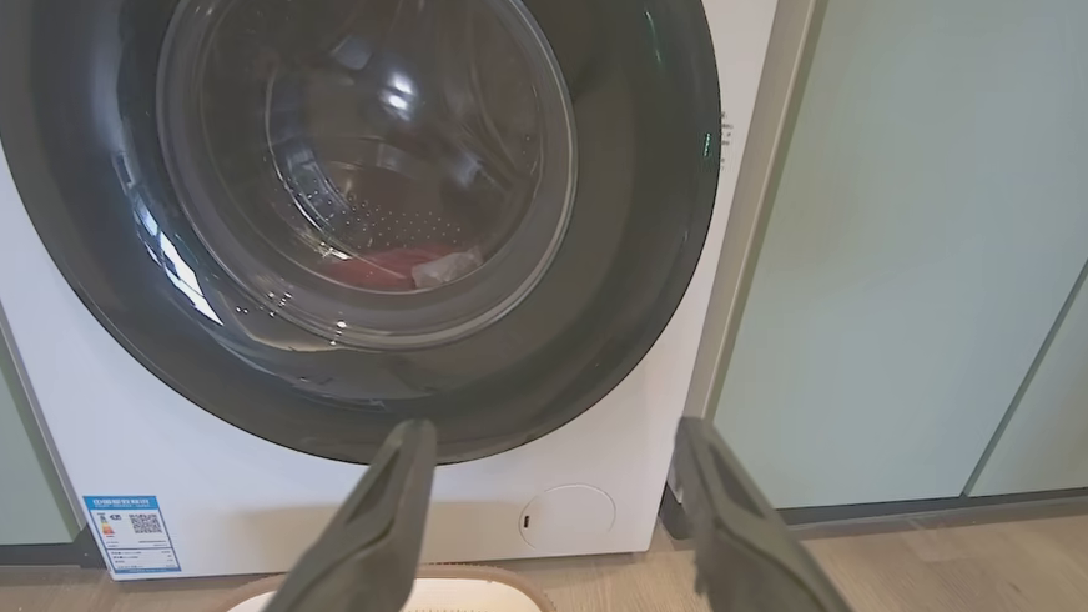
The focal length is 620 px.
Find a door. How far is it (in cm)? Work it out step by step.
Position in the image: (651, 182)
Opposite edges: (21, 198), (713, 198)
Span in the image = 713 - 21 = 692 px
Physical span ~ 49.6 cm
Depth = focal length * physical span / span in the image = 620 * 49.6 / 692 = 44.4 cm
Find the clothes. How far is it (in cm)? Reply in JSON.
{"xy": [389, 269], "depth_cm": 54.4}
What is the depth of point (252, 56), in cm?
45.1
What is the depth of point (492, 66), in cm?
46.6
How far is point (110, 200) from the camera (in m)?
0.454
